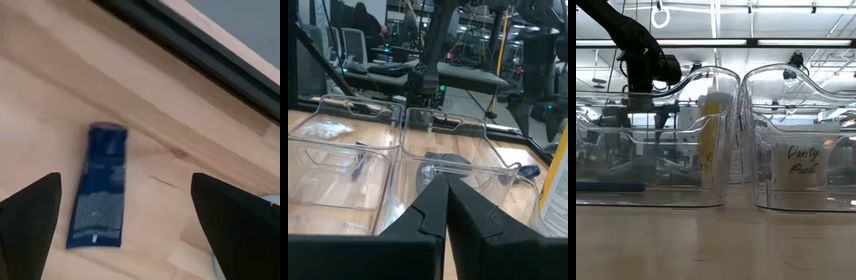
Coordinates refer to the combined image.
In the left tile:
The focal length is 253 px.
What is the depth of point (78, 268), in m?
0.208
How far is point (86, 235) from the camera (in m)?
0.198
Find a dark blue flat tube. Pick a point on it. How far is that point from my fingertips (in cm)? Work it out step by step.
Where the fingertips would meet: pixel (128, 186), depth: about 11.0 cm
Dark blue flat tube: pixel (100, 185), depth: about 18.1 cm
Ahead = object depth - fingertip depth = 18.1 - 11.0 = 7.1 cm
Right of the fingertips: about -1.4 cm
Down from the fingertips: about 1.2 cm
Straight-line distance = sqrt(ahead^2 + right^2 + down^2) = sqrt(7.1^2 + (-1.4)^2 + 1.2^2) = 7.3 cm
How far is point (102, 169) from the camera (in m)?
0.175
